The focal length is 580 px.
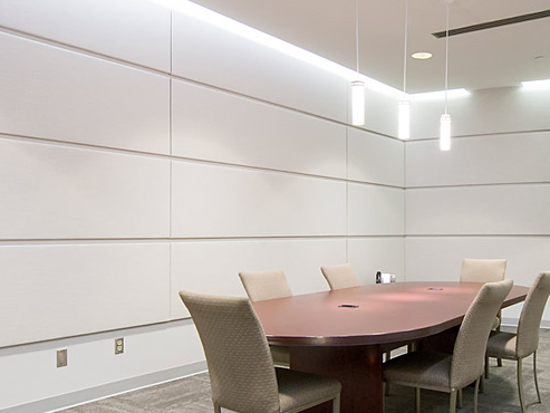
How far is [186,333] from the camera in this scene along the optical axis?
16.0ft

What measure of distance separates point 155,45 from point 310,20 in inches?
50.8

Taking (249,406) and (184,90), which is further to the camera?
(184,90)

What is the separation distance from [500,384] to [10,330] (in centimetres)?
355

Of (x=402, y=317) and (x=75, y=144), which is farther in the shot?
(x=75, y=144)

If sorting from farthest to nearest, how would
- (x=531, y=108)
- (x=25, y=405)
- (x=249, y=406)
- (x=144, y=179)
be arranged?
(x=531, y=108), (x=144, y=179), (x=25, y=405), (x=249, y=406)

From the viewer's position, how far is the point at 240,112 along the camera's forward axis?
5.34 metres

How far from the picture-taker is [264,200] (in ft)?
18.3

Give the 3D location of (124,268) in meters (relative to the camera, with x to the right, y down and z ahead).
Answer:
(-1.08, 0.47, 4.44)

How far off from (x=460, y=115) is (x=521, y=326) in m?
4.51

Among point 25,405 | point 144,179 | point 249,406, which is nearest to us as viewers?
point 249,406

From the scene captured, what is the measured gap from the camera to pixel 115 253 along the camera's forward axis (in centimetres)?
438

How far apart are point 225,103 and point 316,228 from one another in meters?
1.71

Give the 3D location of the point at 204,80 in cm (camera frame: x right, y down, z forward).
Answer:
(-55, -102, 504)

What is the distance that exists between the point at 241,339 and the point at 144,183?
7.69 feet

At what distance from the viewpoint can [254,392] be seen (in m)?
2.54

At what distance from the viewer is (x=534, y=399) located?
3.92 m

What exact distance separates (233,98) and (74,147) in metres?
1.58

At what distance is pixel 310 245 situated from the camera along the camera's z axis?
609 centimetres

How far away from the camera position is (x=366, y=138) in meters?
7.02

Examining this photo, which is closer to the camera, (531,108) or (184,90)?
(184,90)

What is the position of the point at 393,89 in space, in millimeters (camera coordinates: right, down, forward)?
(1546, -1475, 7414)

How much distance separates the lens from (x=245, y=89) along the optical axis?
5.39m
